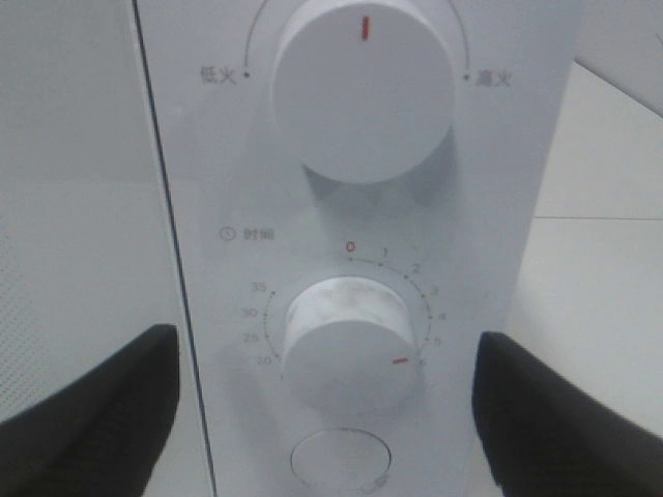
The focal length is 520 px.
The gripper tips — how far from the round button? Round it. 8 cm.
